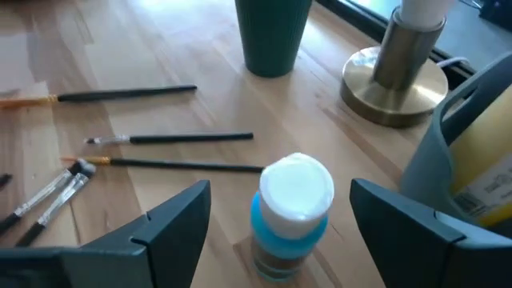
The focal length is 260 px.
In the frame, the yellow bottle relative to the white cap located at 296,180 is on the right.
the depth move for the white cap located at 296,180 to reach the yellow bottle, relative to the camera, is farther
